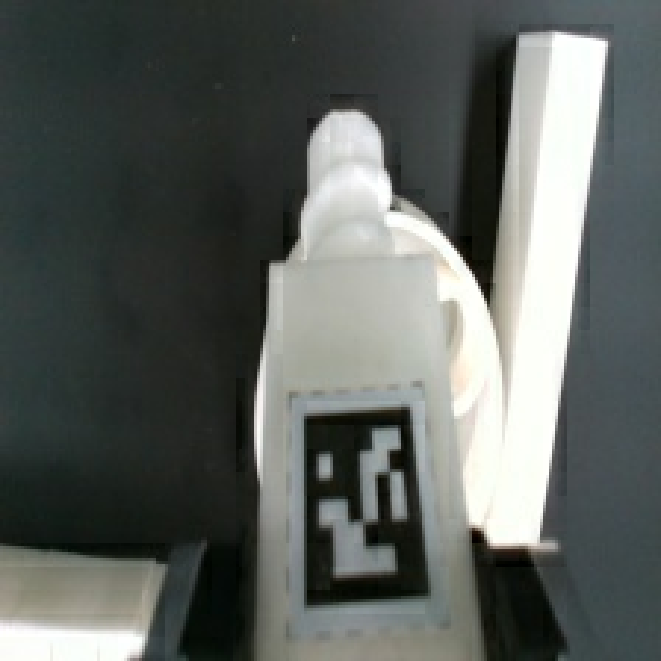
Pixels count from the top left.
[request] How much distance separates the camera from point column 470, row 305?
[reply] 189 millimetres
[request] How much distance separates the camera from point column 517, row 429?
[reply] 193 millimetres
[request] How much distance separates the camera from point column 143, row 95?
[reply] 192 millimetres
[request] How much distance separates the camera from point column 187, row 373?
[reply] 213 millimetres
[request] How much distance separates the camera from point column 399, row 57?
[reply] 195 millimetres
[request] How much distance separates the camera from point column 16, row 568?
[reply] 215 millimetres
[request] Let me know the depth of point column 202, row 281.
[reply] 206 millimetres
